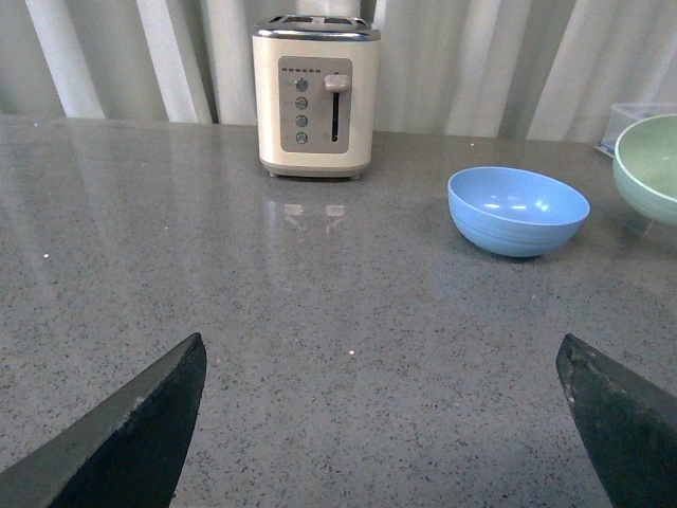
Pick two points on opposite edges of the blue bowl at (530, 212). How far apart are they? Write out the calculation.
True size ~ 11.7 cm
Edge pixels: (449, 197), (578, 228)
Size in pixels = sqrt((578 - 449)**2 + (228 - 197)**2) = 133 px
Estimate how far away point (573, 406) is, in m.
0.094
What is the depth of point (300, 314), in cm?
33.5
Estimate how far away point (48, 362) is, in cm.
28.2
